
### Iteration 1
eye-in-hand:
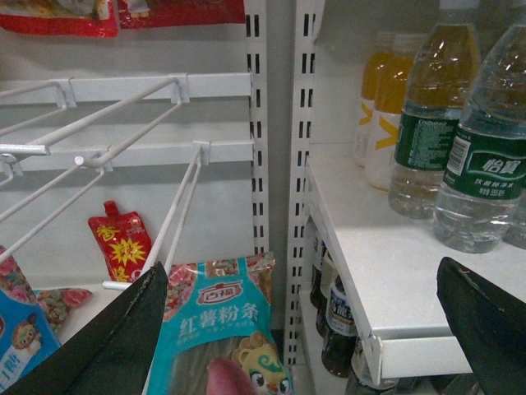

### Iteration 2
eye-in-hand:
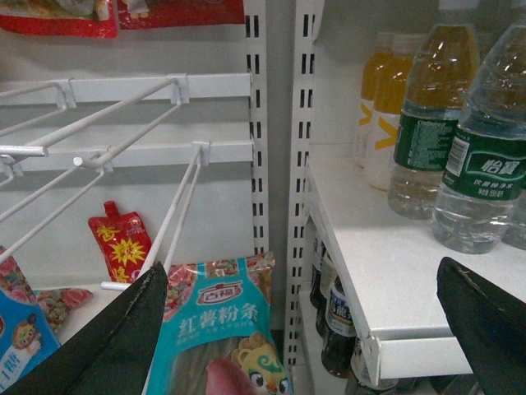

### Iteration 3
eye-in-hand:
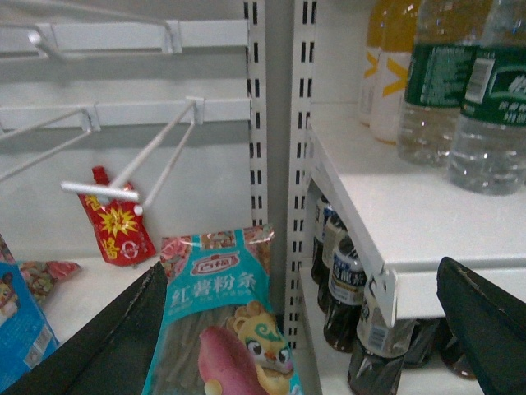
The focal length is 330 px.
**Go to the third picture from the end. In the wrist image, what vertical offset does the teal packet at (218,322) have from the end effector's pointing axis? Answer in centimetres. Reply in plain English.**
In the tool frame, the up-or-down offset from the tool line to the teal packet at (218,322) is 32.6 cm down.

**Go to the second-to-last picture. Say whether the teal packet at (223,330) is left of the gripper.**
yes

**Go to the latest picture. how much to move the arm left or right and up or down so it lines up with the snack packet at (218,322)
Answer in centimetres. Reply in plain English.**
To center the snack packet at (218,322) on the tool axis, the gripper moves 7.2 cm to the left and 25.8 cm down.

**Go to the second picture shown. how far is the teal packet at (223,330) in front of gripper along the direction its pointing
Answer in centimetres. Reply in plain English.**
Only counting the approach direction, the teal packet at (223,330) is forward of the fingertip plane by 24.1 cm.

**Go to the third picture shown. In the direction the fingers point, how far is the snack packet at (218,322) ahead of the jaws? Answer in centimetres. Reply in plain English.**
Along where the gripper points, the separation between its tips and the snack packet at (218,322) is 20.0 cm.

